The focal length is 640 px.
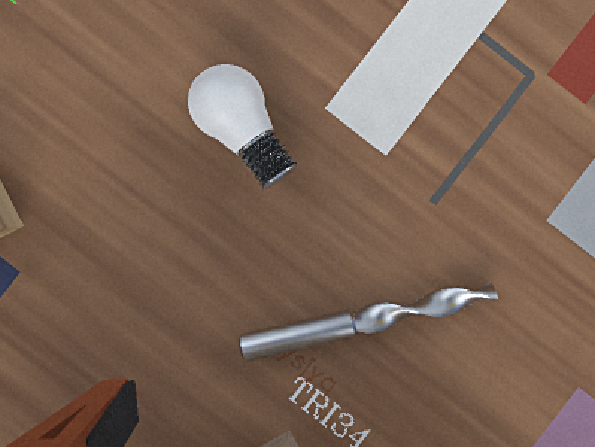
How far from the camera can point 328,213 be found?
180 millimetres

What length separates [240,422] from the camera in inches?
7.31

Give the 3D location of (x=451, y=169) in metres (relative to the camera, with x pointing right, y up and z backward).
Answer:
(0.043, 0.015, -0.176)

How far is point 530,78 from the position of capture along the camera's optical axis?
0.568 ft

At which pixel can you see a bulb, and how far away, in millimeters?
(239, 121), 164 millimeters

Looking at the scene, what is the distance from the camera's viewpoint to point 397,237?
0.587 feet

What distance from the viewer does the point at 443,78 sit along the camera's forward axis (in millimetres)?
175

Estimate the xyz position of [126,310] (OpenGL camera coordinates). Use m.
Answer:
(-0.047, -0.024, -0.187)

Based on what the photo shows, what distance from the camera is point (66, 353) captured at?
0.621ft

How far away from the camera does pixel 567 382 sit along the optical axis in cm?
17.6

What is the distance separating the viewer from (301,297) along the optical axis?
182mm
